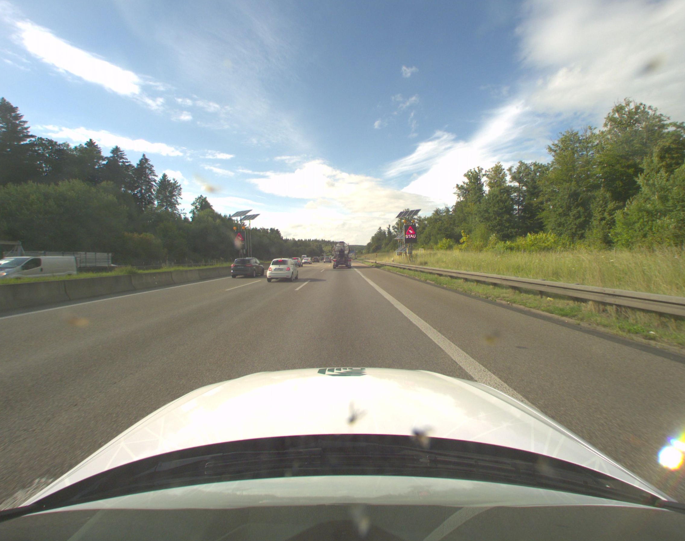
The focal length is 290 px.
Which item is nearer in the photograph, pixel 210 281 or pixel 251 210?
pixel 210 281

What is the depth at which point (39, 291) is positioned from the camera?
10089mm

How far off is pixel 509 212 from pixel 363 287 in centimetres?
6079

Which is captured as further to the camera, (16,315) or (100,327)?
(16,315)

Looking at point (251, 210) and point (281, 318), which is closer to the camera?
point (281, 318)

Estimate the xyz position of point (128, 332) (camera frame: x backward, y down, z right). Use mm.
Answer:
(-6118, 1292, -4510)

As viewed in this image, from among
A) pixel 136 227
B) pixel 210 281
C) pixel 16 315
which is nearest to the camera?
pixel 16 315

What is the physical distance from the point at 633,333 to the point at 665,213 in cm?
4702

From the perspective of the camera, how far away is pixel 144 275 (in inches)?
614

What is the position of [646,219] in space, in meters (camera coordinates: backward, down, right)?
(-36.38, -6.27, 37.45)

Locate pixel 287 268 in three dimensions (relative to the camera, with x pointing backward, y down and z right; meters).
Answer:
(-17.63, -0.11, -3.40)

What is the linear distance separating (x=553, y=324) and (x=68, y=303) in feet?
49.3

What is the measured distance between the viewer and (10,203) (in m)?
29.0

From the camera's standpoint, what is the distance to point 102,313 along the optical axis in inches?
333

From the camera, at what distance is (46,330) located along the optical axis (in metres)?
6.44

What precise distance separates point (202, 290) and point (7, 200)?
33.2 metres

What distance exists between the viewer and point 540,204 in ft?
200

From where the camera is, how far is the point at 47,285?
10.4 metres

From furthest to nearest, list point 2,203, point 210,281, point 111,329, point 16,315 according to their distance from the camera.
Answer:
1. point 2,203
2. point 210,281
3. point 16,315
4. point 111,329

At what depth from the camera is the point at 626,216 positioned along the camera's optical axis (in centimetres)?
3981

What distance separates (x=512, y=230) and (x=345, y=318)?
64995 millimetres

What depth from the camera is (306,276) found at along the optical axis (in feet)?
77.5

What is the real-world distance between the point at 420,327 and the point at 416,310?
1.96 meters
